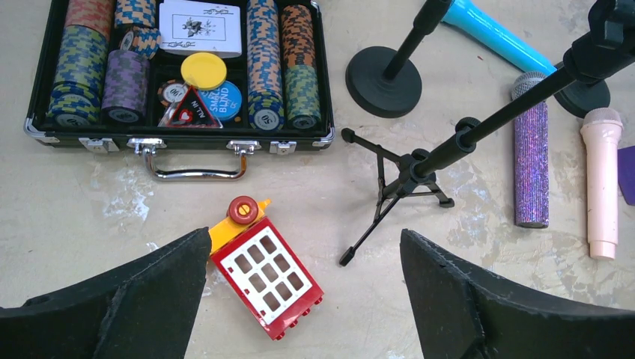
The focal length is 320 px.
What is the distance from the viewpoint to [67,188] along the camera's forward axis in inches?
12.61

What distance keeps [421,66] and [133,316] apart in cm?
49.2

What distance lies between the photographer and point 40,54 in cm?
32.0

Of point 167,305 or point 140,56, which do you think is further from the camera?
point 140,56

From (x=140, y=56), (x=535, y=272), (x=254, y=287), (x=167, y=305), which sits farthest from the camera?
(x=535, y=272)

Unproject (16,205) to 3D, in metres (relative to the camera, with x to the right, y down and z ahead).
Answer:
(-0.294, 0.022, 0.306)

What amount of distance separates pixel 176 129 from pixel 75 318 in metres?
0.289

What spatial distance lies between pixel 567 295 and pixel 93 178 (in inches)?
22.99

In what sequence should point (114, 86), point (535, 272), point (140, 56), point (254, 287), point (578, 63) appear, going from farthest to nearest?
point (535, 272) → point (140, 56) → point (114, 86) → point (254, 287) → point (578, 63)

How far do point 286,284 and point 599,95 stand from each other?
23.54 inches

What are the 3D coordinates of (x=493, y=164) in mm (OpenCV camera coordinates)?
(244, -25, 455)

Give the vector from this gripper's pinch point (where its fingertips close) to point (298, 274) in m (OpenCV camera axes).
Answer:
(-0.015, 0.064, 0.161)

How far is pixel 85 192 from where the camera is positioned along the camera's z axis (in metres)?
0.323

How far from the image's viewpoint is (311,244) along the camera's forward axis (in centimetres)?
35.9

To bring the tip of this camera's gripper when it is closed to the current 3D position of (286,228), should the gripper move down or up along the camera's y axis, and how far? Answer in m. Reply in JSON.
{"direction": "down", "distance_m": 0.027}

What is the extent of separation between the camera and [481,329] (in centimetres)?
7.7

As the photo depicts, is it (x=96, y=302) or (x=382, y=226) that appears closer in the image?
(x=96, y=302)

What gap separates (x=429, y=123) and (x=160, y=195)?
1.162 feet

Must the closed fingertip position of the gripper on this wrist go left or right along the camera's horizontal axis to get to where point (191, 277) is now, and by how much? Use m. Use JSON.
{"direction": "left", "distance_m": 0.042}

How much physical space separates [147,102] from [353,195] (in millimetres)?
252

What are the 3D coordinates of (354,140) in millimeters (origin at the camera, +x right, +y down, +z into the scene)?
(39, -50, 394)

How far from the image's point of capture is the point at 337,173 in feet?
1.293

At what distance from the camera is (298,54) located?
379 mm

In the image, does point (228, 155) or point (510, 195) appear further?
point (510, 195)

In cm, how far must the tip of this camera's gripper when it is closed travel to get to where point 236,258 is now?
16.9

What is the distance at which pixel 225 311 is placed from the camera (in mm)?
318

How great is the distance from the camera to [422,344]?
4.65 inches
